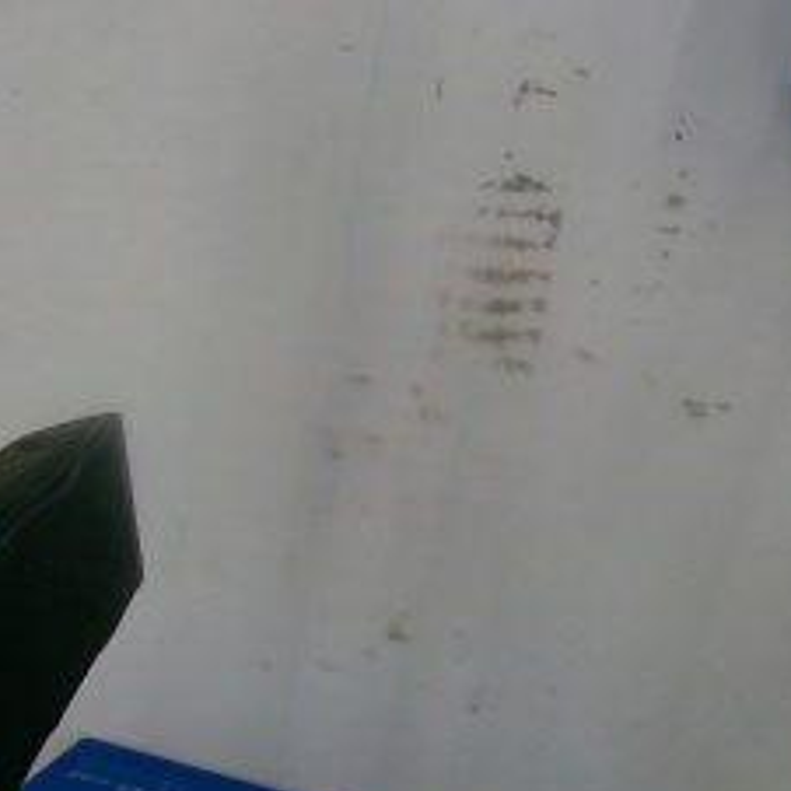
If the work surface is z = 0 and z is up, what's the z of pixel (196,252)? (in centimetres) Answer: 0.0
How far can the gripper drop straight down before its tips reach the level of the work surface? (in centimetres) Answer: 17.8
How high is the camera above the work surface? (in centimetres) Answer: 29.0
